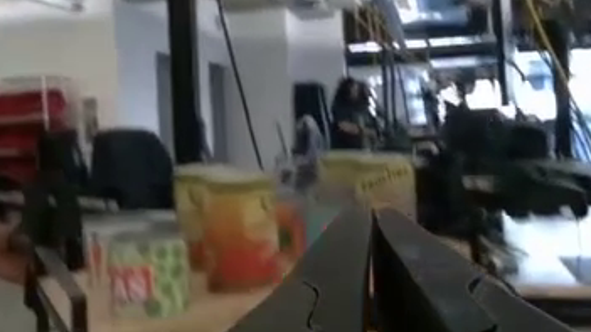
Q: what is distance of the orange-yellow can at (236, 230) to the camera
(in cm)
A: 46.0
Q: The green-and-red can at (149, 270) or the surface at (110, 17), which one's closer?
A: green-and-red can at (149, 270)
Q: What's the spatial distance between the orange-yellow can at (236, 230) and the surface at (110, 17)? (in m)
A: 3.221
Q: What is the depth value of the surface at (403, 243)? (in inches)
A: 3.4
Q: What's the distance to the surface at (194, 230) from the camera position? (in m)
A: 0.482
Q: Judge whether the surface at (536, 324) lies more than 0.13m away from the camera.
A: No.
